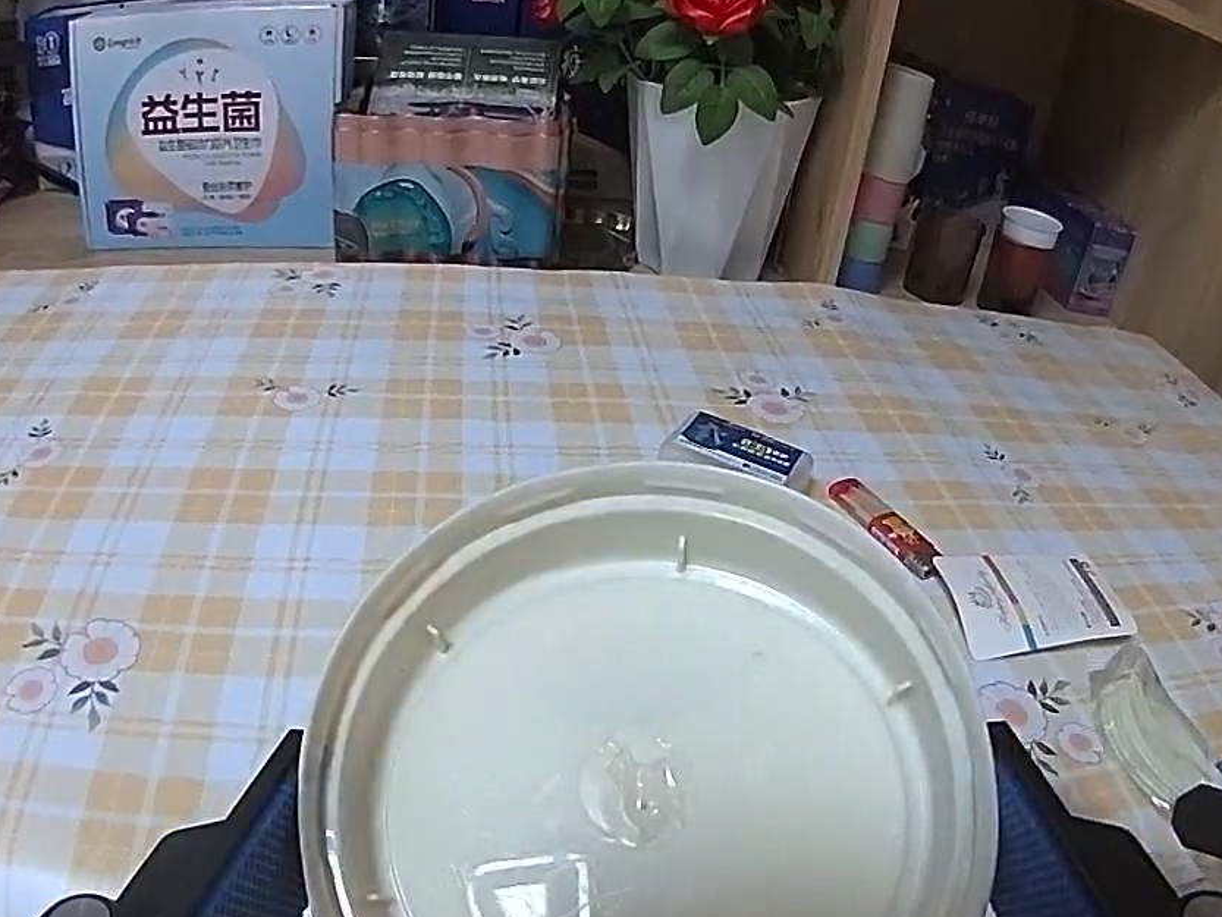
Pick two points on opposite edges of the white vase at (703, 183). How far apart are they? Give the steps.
True span ≈ 13.7 cm
Edge pixels: (636, 175), (787, 193)
Apparent span = sqrt((787 - 636)^2 + (193 - 175)^2) = 152 px
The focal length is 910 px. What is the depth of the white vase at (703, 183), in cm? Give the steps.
Distance = focal length * true span / apparent span = 910 * 13.7 / 152 = 82.0 cm
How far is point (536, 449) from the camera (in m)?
0.52
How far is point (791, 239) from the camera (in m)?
0.85
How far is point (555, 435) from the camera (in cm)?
54.0
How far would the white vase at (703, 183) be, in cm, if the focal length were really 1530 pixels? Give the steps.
Distance = focal length * true span / apparent span = 1530 * 13.7 / 152 = 137.9 cm
